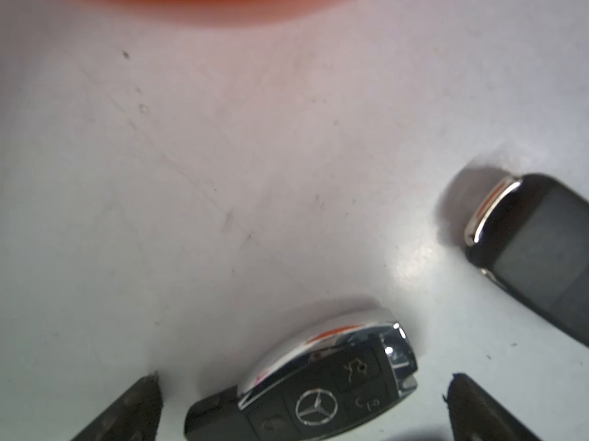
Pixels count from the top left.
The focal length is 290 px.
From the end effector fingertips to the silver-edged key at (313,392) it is 0.8 centimeters.
